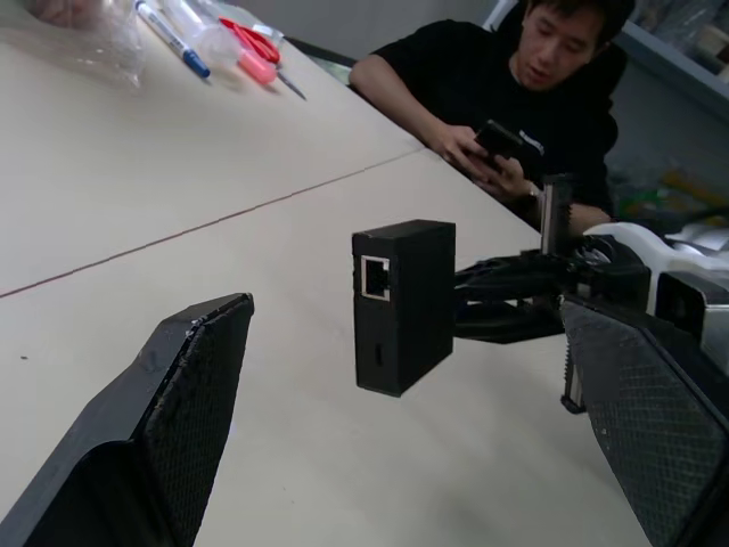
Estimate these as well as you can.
depth from camera for the person at (513,91)
95.0 cm
How far do you reckon the person at (513,91) is from the box at (403,301)?
96.1 cm
How far away does the box at (403,301) sit from the point where this was shot?
13.2 cm
Tell me the distance between the camera and the surface at (237,103).
41.9 cm
Tell me which of the surface at (597,283) and the surface at (696,56) is more distant from the lens.
The surface at (696,56)
What's the depth to the surface at (291,96)?
51.4 cm
what is distance of the surface at (639,457) to the camera
7.2 cm
